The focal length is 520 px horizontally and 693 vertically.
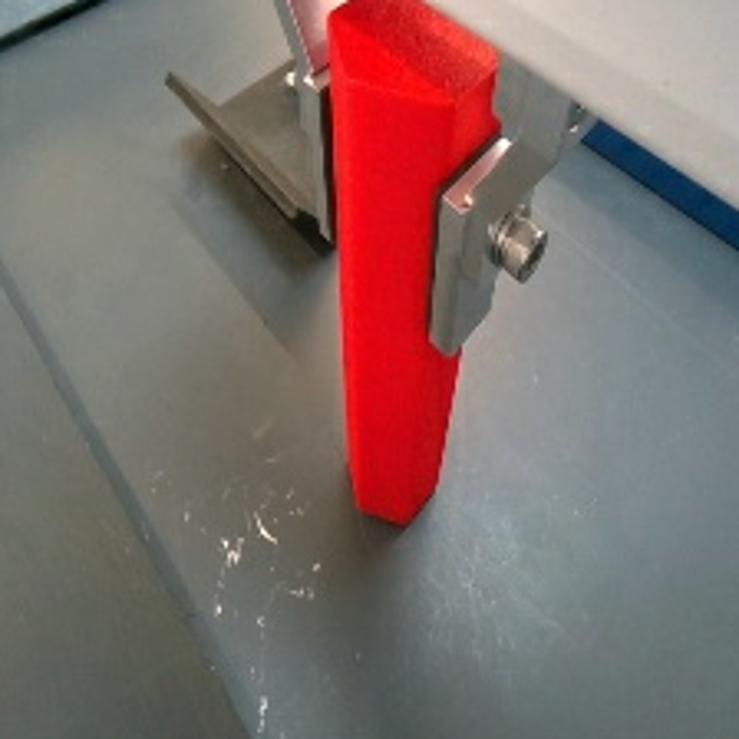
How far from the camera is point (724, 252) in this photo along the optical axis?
29.0 centimetres

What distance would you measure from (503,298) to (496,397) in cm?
4.8

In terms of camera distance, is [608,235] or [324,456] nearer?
[324,456]

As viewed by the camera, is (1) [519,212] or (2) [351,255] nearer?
(1) [519,212]

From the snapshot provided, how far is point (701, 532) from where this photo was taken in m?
0.220

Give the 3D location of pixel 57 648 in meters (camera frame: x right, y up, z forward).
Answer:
(-0.098, -0.066, 0.163)

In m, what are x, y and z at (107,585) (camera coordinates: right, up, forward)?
(-0.095, -0.059, 0.186)

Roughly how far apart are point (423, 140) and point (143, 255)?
0.226 meters

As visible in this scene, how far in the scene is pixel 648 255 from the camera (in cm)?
28.9

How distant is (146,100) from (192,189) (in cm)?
7.9

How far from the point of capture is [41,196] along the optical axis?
0.308 metres

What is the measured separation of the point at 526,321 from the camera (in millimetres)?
268

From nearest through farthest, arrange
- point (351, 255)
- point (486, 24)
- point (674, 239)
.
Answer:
point (486, 24) < point (351, 255) < point (674, 239)

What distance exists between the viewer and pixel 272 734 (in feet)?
0.618

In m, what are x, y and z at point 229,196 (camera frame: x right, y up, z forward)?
(-0.084, 0.078, 0.308)

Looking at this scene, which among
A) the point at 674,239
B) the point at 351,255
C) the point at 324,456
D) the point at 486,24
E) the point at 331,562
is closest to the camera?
the point at 486,24

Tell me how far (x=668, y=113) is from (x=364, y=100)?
6.1cm

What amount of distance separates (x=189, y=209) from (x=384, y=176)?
219 millimetres

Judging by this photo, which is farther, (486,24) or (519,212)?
(519,212)

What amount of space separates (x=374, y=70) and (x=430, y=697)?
0.165 meters

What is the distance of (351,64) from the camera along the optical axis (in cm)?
10.8

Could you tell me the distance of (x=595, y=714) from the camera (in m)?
0.191

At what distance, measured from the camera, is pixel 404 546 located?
0.716ft
